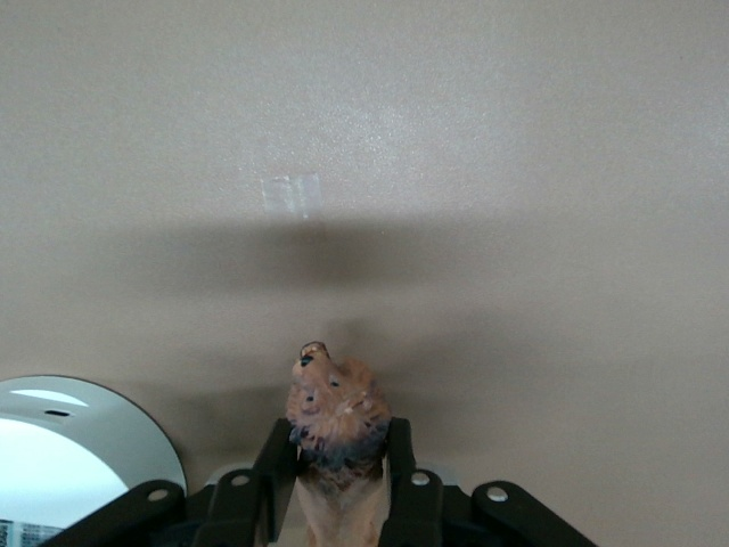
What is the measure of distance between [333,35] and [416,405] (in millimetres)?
162

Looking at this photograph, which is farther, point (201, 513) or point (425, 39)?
point (425, 39)

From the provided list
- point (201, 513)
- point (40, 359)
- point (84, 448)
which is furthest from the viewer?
point (40, 359)

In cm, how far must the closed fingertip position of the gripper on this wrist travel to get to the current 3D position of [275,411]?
5.0

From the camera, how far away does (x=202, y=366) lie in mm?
196

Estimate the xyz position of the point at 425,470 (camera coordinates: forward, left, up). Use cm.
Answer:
(12.0, -1.6, -5.2)

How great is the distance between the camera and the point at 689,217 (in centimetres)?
19.6

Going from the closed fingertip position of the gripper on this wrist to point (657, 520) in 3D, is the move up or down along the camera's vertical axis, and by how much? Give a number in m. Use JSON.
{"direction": "down", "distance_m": 0.061}

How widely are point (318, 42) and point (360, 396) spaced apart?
0.14m

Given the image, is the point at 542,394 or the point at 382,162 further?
the point at 542,394

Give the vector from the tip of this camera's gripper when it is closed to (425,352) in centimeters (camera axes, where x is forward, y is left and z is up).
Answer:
(3.6, -3.6, 2.9)

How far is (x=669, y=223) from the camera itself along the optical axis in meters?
0.20

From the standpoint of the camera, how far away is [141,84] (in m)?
0.17

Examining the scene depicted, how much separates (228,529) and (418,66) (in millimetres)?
170

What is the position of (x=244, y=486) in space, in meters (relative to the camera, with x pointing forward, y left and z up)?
(0.114, 0.032, -0.054)

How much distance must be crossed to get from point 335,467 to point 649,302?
0.530 feet

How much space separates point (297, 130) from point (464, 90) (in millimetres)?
70

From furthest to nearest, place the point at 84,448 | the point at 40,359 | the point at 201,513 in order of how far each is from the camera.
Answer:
the point at 40,359 > the point at 84,448 > the point at 201,513

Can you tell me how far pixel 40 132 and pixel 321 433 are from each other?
162mm

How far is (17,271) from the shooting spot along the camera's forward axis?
18.4cm

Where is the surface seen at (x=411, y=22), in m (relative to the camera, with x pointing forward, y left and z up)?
(0.175, -0.017, 0.102)

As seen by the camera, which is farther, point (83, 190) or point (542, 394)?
point (542, 394)

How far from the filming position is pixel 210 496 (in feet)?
0.39

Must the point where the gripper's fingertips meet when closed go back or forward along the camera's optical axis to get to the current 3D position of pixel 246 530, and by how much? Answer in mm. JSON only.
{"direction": "back", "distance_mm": 75}

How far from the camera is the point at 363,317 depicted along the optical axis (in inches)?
7.72

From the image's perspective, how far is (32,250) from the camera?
18.3cm

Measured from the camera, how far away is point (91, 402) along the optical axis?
18.3 cm
